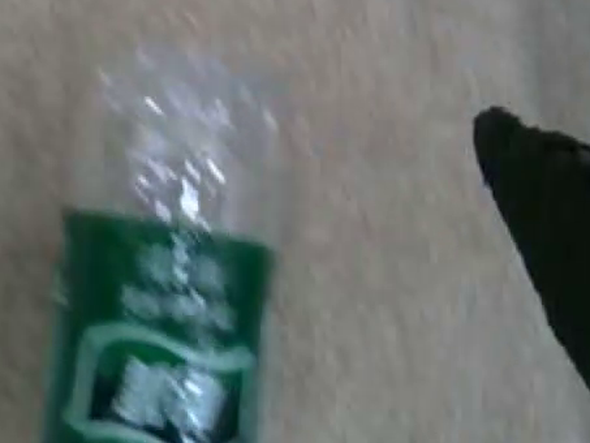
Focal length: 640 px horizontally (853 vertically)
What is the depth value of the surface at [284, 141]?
0.246 meters
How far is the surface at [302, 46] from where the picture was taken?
0.254 meters
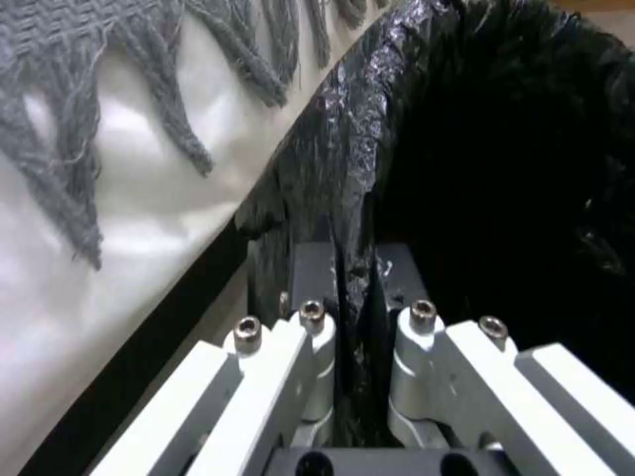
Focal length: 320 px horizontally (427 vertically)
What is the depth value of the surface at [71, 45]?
0.190 meters
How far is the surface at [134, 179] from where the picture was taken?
0.223 meters
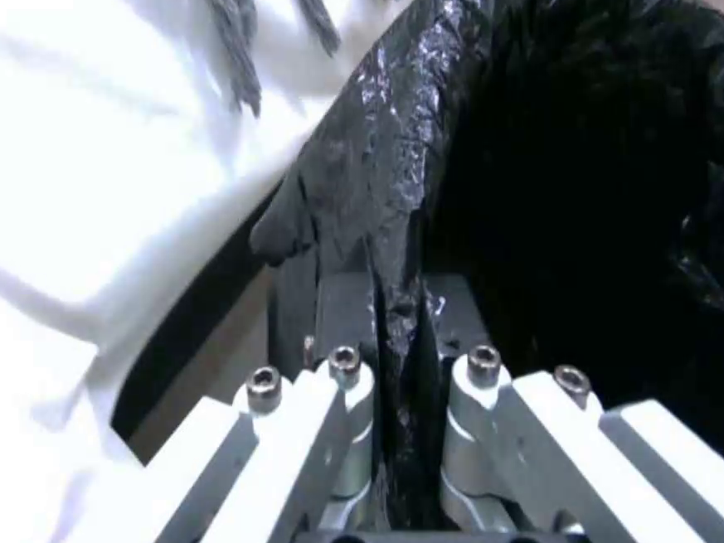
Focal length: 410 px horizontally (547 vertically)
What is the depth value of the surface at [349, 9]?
0.345 meters
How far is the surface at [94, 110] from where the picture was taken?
0.209 meters
